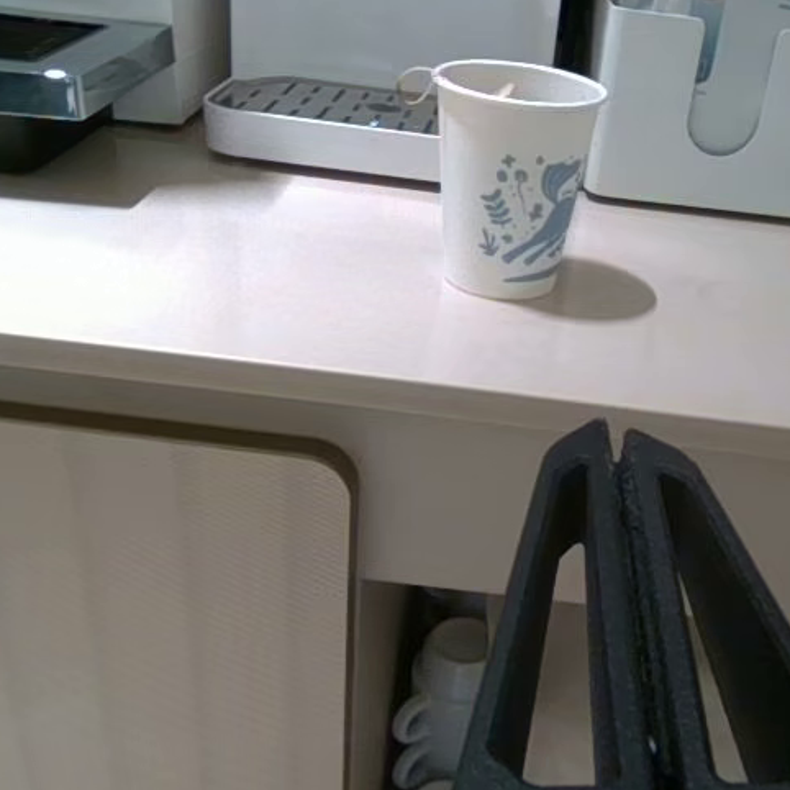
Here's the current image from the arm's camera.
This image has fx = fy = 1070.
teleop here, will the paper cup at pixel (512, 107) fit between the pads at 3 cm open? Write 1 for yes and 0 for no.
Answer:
0
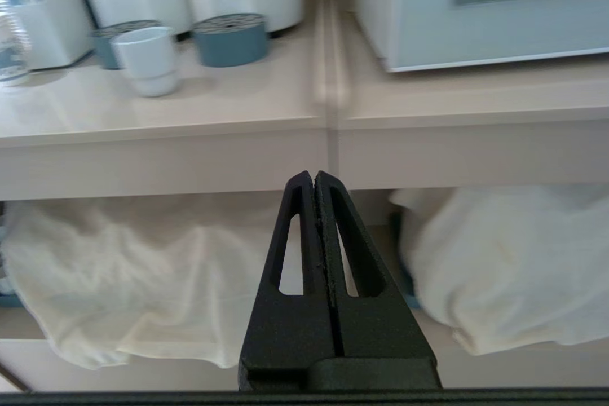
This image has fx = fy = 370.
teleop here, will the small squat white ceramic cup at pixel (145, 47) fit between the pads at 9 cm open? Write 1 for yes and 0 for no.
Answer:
1
